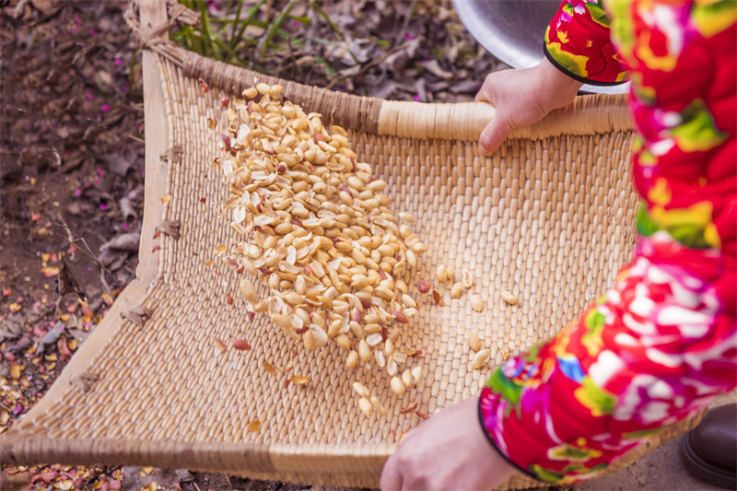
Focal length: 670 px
Question: Depth estimate for the jacket cuff at (494,443), please. No need to be exact.
Answer: about 66 centimeters

Question: what length is the jacket cuff at (494,443)
No need to be exact.
Answer: about 10 centimeters

